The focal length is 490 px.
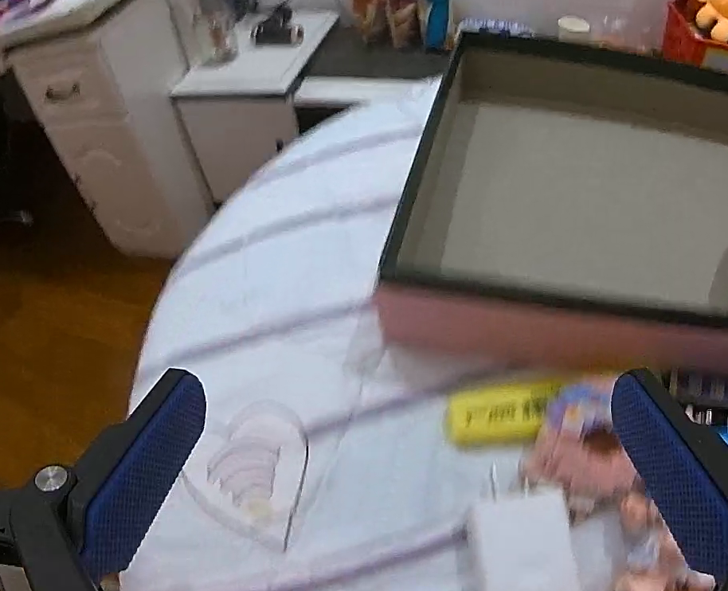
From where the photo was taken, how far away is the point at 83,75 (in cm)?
79.5

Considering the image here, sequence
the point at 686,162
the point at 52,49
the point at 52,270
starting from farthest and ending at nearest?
the point at 52,270 → the point at 52,49 → the point at 686,162

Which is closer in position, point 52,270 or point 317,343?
point 317,343

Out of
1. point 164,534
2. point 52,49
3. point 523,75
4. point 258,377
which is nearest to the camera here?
point 164,534

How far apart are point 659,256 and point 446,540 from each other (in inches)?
7.92

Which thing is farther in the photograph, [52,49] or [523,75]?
[52,49]

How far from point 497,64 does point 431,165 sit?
0.152 meters

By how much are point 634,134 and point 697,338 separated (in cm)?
20.6

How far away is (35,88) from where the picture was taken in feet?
2.739

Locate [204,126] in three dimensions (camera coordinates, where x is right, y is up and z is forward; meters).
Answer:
(-0.380, 0.384, 1.057)

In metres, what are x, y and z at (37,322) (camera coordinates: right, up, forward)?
(-0.966, -0.113, 1.223)

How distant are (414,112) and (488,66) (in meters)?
0.070

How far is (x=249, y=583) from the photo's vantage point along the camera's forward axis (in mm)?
185

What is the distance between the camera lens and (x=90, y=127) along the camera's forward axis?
3.016 ft

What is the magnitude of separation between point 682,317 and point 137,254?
4.561 feet

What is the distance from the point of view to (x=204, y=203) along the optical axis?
4.092 ft

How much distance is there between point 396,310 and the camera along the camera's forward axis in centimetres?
22.8

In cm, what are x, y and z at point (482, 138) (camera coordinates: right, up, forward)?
(8.4, 11.2, 33.2)

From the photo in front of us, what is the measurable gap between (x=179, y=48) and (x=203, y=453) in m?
1.059

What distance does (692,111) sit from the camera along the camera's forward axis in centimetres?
30.9

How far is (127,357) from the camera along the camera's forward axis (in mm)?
1136

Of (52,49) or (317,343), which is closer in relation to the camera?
(317,343)

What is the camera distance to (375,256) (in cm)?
28.3
